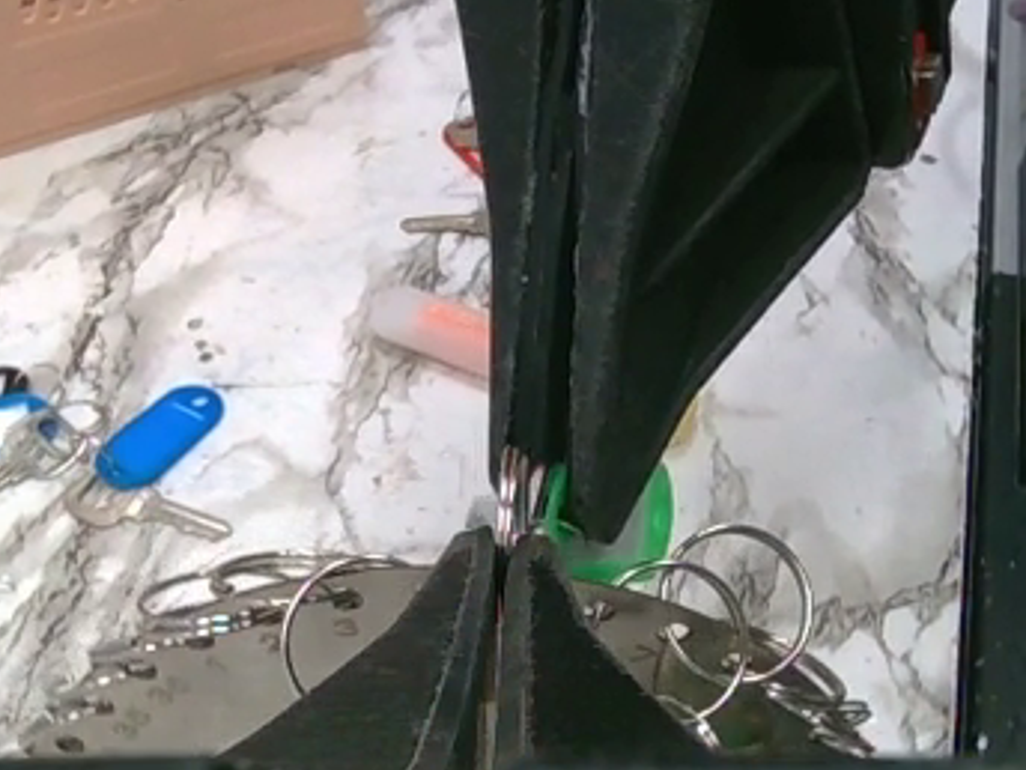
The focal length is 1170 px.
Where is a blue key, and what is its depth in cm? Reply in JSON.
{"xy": [186, 413], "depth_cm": 38.6}
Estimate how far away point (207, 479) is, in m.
0.37
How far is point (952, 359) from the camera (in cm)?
41.9
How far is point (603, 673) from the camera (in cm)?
9.8
